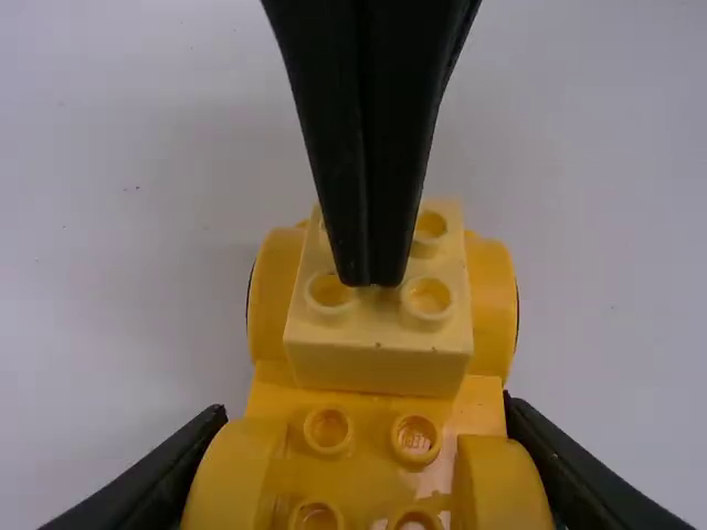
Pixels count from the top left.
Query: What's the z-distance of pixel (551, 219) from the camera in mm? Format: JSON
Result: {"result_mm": 141}
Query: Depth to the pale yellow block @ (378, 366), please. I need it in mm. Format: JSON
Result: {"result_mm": 74}
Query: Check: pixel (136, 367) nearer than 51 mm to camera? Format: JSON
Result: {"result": false}
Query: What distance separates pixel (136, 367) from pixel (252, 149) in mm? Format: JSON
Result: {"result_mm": 87}
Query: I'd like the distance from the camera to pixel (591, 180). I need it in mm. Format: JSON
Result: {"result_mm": 151}
